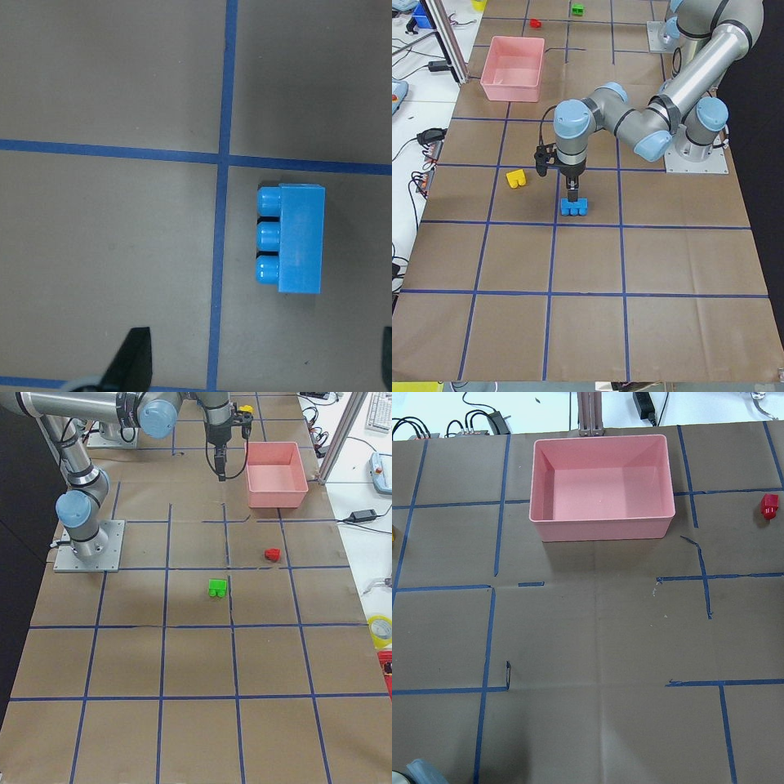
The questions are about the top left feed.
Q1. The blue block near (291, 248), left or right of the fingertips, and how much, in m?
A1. right by 0.031

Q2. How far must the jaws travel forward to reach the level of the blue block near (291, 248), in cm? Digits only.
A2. 17.2

